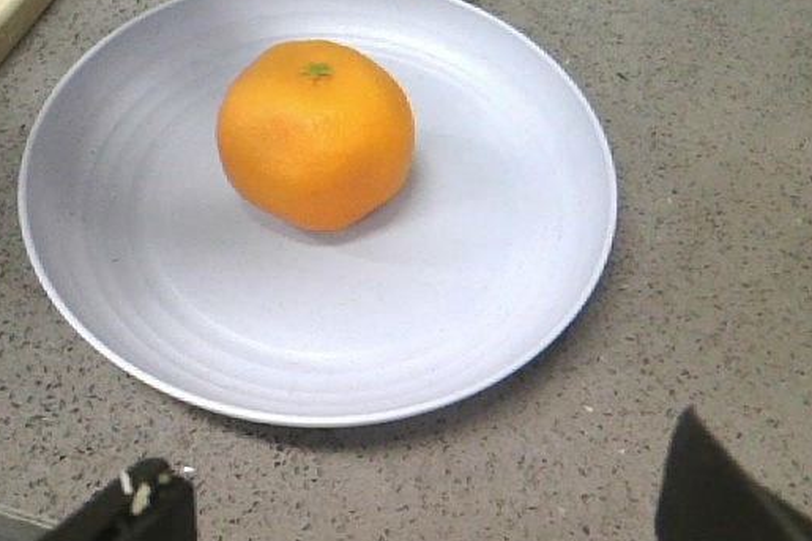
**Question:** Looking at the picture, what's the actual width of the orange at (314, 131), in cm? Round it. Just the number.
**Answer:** 7

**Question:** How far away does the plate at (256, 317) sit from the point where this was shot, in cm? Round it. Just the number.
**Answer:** 29

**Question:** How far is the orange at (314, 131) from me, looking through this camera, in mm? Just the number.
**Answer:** 275

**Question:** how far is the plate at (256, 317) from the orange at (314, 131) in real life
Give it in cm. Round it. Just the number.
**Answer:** 7

